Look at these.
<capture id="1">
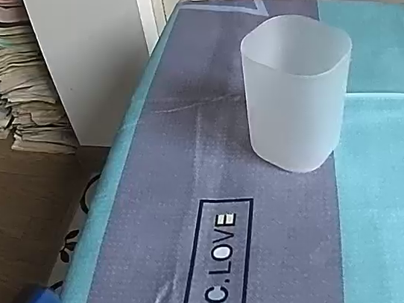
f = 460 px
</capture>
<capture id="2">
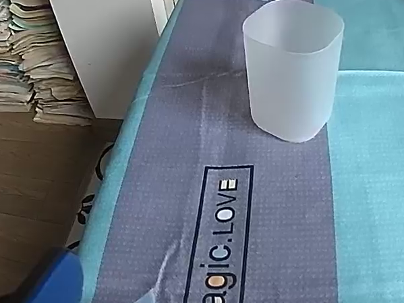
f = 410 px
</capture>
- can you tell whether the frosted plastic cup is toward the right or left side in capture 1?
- right
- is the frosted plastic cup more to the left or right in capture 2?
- right
